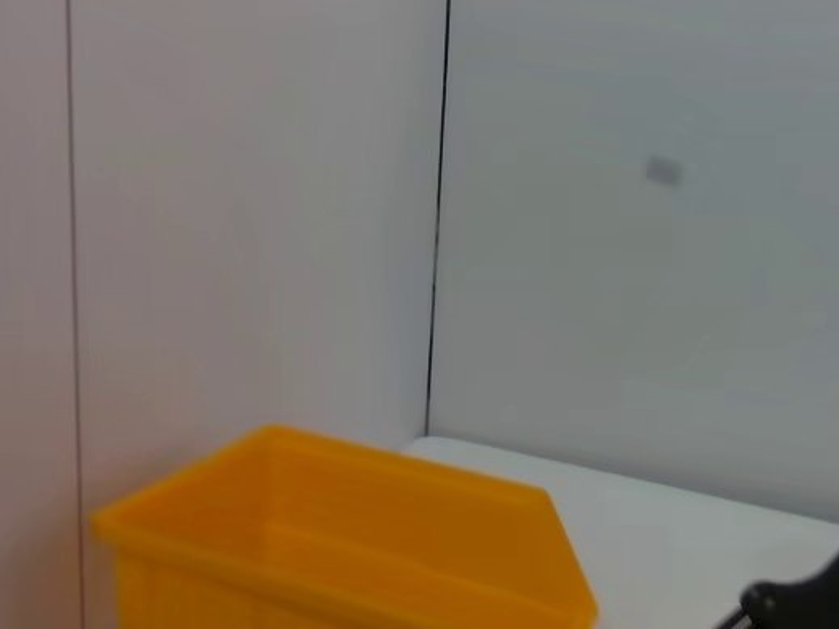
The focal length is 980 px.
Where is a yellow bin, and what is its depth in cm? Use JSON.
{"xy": [296, 531], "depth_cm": 58.7}
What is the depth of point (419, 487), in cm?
55.2
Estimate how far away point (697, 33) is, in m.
0.78
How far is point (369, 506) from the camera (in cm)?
56.7
